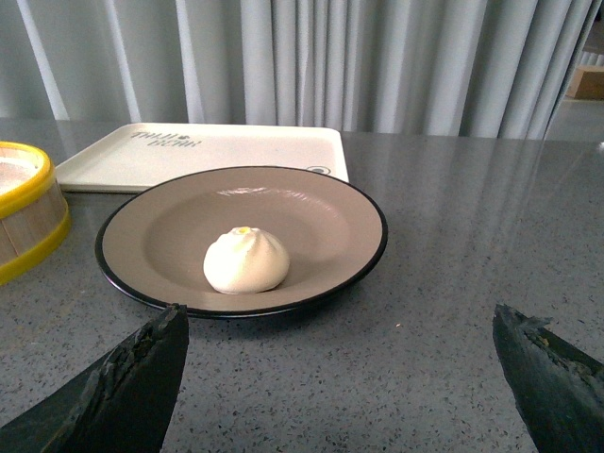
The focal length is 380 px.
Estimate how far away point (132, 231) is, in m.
0.30
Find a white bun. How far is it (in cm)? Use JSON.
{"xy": [246, 261], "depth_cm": 23.7}
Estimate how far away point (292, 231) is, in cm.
35.1
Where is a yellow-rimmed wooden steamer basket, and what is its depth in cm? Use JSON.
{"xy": [24, 212], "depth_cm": 31.4}
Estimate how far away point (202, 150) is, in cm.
61.2
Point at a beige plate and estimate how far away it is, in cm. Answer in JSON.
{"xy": [311, 222], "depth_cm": 35.4}
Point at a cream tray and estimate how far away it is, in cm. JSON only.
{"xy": [237, 152], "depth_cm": 60.2}
